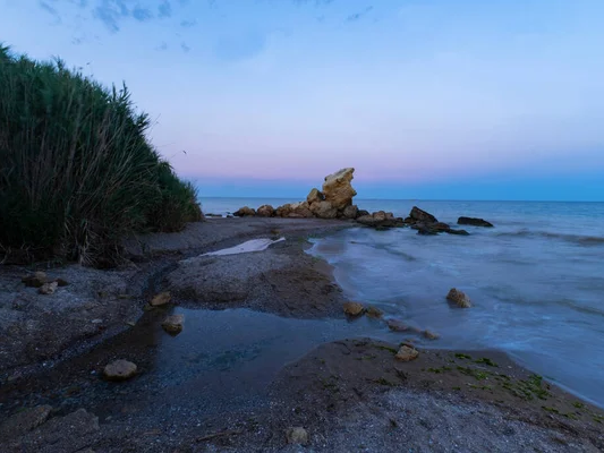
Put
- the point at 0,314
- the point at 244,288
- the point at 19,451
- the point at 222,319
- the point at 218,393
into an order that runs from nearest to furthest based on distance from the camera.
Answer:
the point at 19,451 < the point at 218,393 < the point at 0,314 < the point at 222,319 < the point at 244,288

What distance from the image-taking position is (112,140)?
6795 mm

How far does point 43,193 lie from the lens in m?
5.74

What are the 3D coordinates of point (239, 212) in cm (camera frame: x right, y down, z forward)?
(-511, -116, 2791)

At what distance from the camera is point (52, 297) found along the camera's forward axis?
470 centimetres

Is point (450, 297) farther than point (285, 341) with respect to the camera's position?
Yes

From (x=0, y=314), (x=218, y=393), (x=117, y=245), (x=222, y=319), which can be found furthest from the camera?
(x=117, y=245)

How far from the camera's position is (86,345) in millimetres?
4037

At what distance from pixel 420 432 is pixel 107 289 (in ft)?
16.8

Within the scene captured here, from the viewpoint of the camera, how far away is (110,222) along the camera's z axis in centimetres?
703

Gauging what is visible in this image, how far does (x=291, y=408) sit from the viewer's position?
284 cm

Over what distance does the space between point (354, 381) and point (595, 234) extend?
26.2 meters

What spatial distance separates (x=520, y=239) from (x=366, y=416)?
20597mm

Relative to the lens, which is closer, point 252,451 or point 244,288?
point 252,451

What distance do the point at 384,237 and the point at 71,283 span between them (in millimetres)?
15183

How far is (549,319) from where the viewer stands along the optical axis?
5691 millimetres

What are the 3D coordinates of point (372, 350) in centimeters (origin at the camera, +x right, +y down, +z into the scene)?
(86, 151, 405)

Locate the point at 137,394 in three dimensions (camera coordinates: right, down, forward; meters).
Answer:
(-1.49, 1.53, 3.10)

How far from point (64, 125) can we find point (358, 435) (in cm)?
695

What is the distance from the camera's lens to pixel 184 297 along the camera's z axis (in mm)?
5974

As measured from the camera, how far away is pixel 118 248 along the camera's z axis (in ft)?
24.4

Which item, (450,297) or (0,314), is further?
(450,297)

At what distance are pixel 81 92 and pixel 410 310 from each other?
7.70 metres
